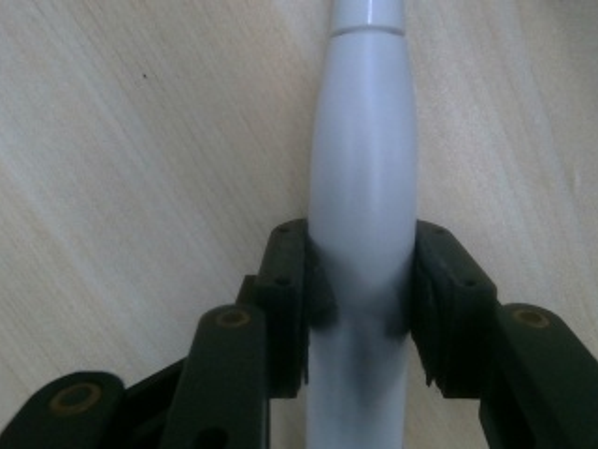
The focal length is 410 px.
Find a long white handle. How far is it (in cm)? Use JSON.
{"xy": [361, 210], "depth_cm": 7.8}
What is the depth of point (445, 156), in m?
0.11
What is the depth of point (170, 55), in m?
0.10
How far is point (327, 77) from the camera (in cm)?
7.9
